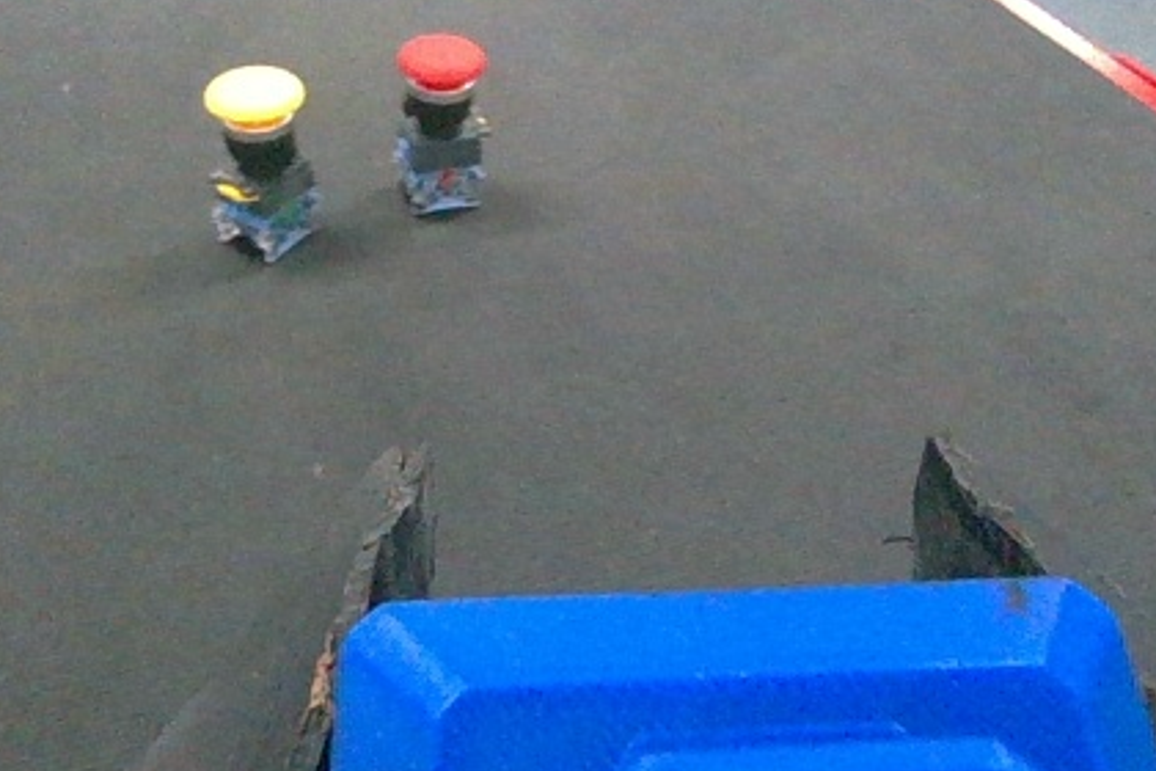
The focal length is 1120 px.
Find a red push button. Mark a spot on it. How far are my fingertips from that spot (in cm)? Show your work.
Where the fingertips would meet: pixel (674, 503), depth ≈ 10.0 cm
Red push button: pixel (439, 114), depth ≈ 49.6 cm
Ahead = object depth − fingertip depth = 49.6 − 10.0 = 39.6 cm
Right of the fingertips ≈ -7.0 cm
Down from the fingertips ≈ -8.4 cm
Straight-line distance = √(ahead² + right² + down²) = √(39.6² + (-7.0)² + (-8.4)²) = 41.1 cm
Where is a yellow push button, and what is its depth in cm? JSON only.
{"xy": [257, 158], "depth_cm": 46.1}
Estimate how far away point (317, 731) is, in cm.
6.6
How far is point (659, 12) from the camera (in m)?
0.738
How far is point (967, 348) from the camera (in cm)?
48.1
